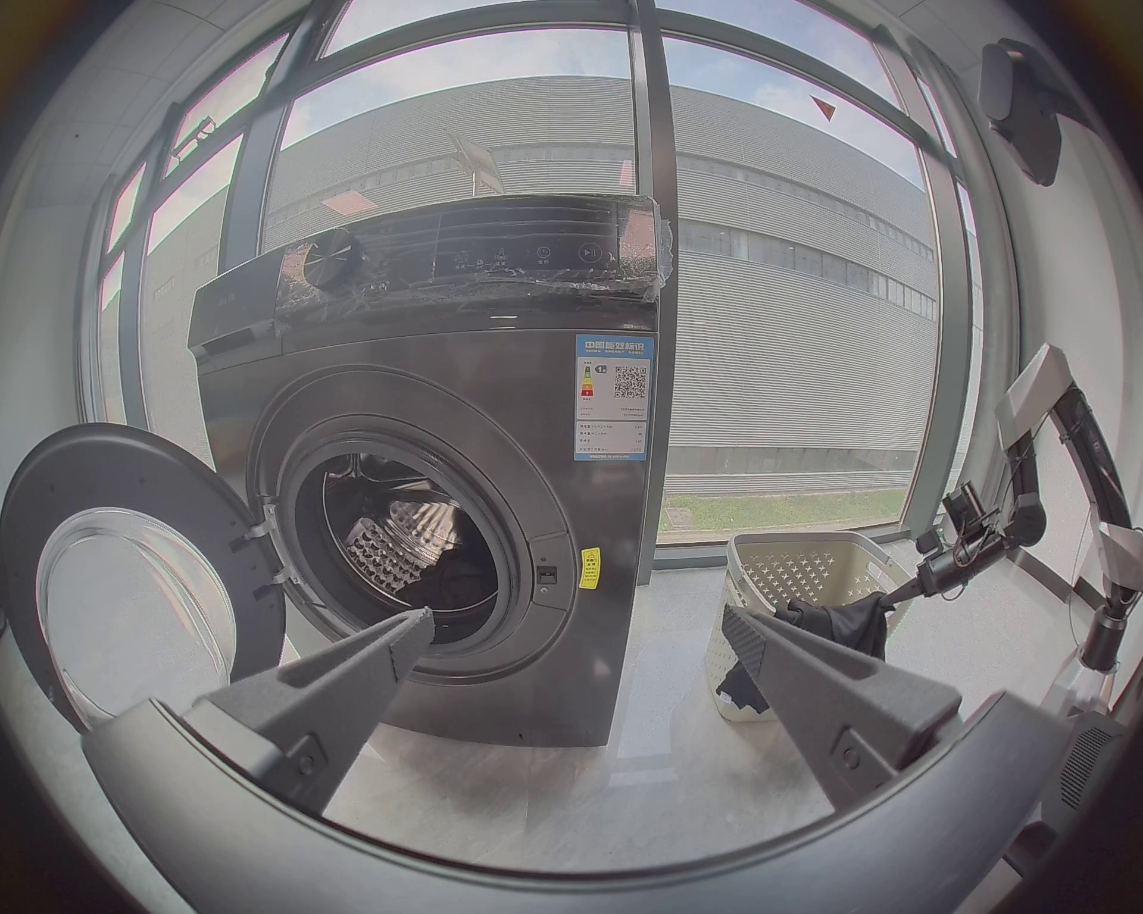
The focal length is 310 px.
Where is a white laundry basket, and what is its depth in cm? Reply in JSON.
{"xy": [827, 569], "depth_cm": 59.6}
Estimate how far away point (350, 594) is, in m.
0.39
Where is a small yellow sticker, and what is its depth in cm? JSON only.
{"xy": [589, 576], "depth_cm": 32.2}
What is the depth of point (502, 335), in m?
0.25
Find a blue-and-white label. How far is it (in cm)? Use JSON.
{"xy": [613, 366], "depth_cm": 25.6}
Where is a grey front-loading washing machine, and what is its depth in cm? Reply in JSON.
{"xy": [426, 388], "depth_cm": 26.3}
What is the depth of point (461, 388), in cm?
26.2
